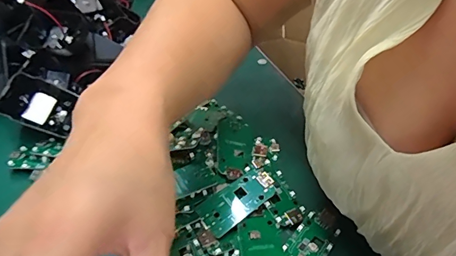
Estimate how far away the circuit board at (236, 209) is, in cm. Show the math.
Endpoints: (202, 226), (269, 175)
Actual size ≈ 6.6 cm
Size in the image = √((269 - 202)² + (226 - 175)²) = 84 px
Focal length ≈ 400 px
Distance from the camera = focal length × actual size / size in the image = 400 × 6.6 / 84 = 31.4 cm
